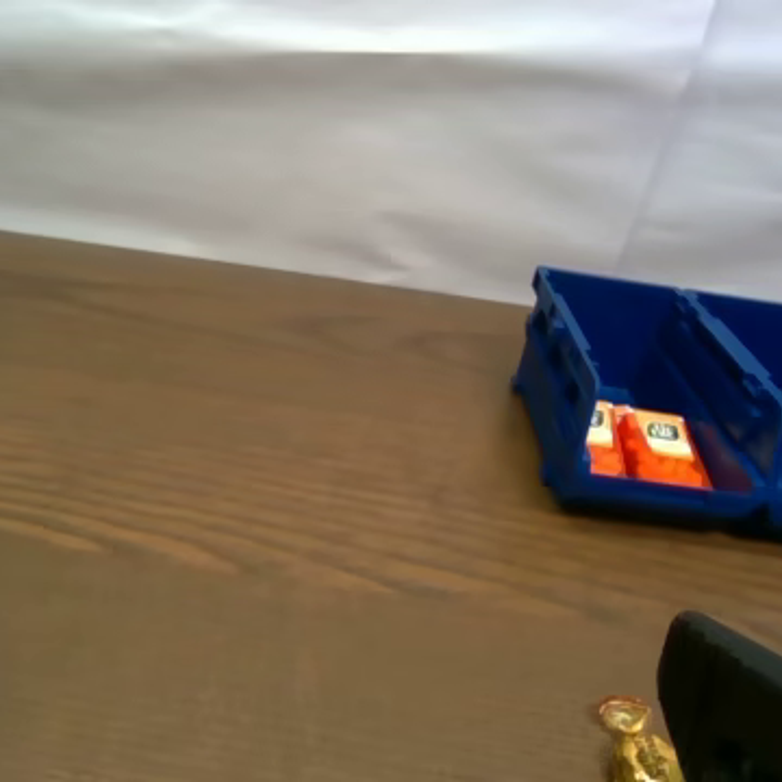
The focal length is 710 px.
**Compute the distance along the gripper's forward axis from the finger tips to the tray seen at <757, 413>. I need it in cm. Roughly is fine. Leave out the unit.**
26

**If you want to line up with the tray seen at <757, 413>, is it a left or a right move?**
right

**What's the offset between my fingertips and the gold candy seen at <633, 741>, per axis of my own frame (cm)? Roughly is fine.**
right: 11 / down: 16 / forward: 11

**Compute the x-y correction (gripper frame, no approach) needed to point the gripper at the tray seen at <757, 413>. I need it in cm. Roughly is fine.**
right: 21 / down: 10

